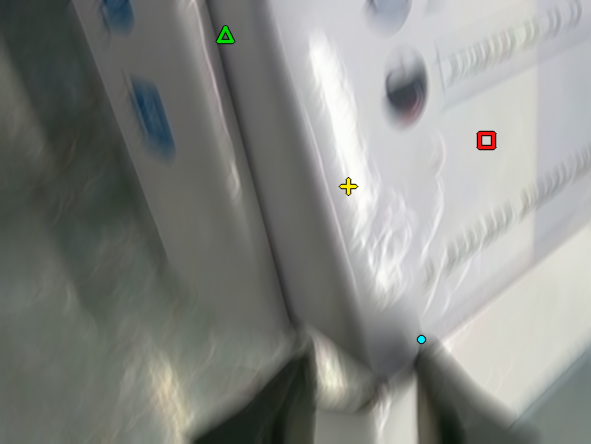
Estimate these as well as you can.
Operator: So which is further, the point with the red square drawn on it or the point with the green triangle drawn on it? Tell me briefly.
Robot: The more distant is the point with the red square drawn on it.
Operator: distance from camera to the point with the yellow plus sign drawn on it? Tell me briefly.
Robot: It's 123 millimetres away.
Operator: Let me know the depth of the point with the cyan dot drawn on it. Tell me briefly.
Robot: Looks like 144 millimetres.
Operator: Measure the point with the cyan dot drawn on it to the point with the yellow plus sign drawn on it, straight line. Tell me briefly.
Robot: About 46 millimetres apart.
